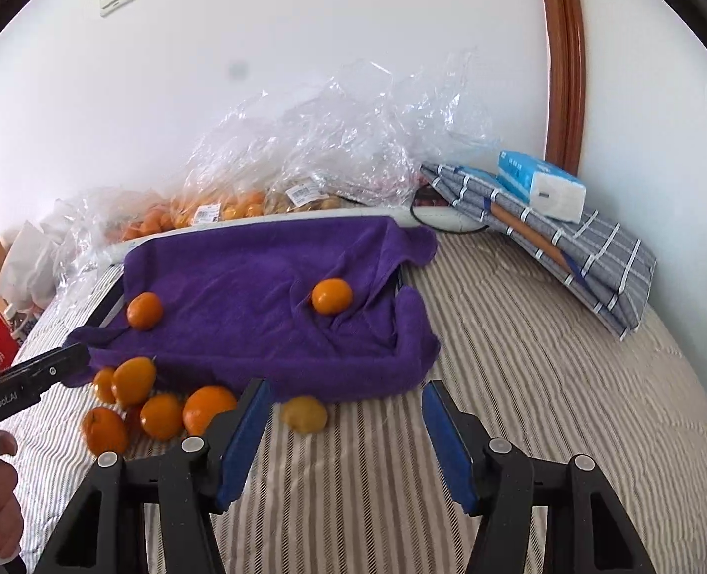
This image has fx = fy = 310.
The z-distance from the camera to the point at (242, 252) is 35.5 cm.
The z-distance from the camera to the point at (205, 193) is 44.6 cm.
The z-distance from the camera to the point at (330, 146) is 41.2 cm.
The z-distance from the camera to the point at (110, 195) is 36.3 cm.
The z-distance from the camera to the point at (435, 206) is 39.0 cm.
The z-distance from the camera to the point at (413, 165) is 35.0 cm.
